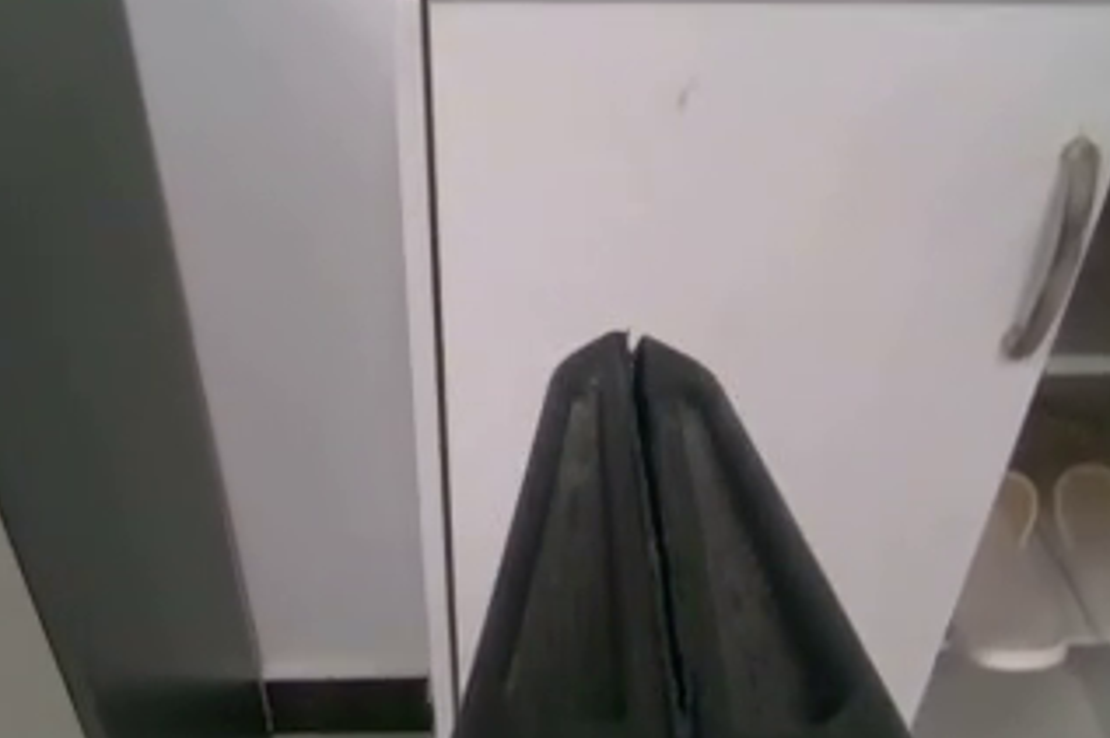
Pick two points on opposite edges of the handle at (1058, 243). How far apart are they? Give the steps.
Physical span ≈ 7.7 cm
Opposite edges: (1023, 359), (1090, 141)
Span in the image = √((1090 - 1023)² + (359 - 141)²) = 228 px
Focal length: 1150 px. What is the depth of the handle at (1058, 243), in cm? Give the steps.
Distance from the camera = focal length × physical span / span in the image = 1150 × 7.7 / 228 = 38.8 cm
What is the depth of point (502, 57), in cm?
32.6
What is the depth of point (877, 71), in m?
0.334
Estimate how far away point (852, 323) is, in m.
0.389
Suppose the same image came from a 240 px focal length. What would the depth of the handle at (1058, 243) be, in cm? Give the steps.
Distance from the camera = focal length × physical span / span in the image = 240 × 7.7 / 228 = 8.1 cm
